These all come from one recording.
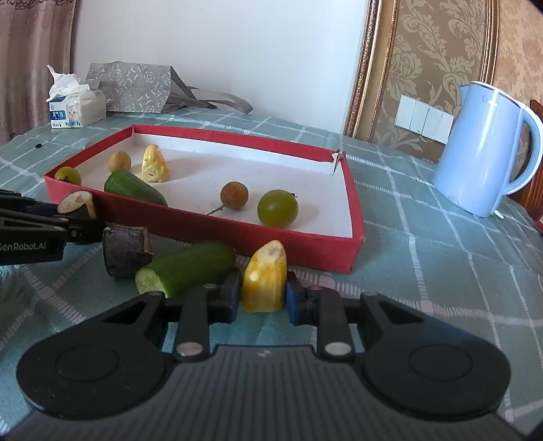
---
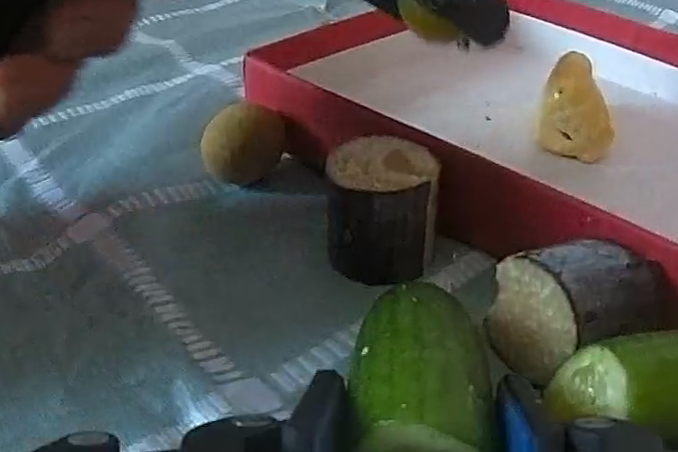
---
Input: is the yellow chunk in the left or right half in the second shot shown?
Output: right
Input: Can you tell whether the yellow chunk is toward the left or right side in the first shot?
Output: left
